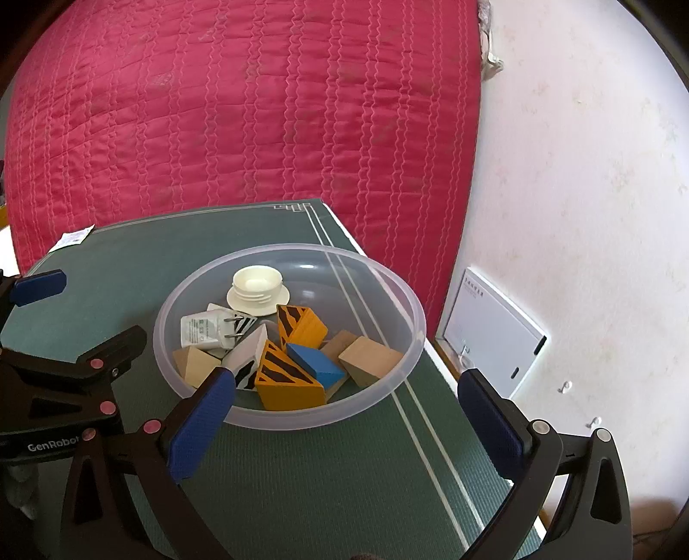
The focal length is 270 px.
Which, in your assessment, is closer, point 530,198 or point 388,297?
point 388,297

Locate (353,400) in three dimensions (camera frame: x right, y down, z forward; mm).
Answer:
(5, 60, 138)

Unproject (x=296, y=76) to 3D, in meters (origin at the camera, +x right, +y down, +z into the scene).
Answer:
(-0.119, -0.521, 0.479)

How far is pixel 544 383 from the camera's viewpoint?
556 mm

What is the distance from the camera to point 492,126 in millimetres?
617

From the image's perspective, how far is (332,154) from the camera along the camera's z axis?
61.3cm

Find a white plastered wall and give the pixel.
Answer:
[581,172]

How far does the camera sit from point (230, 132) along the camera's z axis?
1.685 feet

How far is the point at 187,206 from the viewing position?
565 millimetres

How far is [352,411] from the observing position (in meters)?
0.134

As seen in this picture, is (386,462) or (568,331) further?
(568,331)

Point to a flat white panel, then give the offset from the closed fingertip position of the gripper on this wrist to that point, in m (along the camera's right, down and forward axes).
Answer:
[491,332], offset (0.471, 0.093, 0.632)

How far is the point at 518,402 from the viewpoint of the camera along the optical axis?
0.647m

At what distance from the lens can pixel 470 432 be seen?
0.154 metres

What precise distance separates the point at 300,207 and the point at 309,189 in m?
0.119

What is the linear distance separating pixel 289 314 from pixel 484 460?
0.591 ft

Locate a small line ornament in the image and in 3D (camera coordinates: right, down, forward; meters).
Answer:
[293,208], at (-0.113, -0.183, 0.552)

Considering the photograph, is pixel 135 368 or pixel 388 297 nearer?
pixel 135 368

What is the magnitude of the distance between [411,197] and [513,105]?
457 mm

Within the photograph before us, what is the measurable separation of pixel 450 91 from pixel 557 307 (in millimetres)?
671
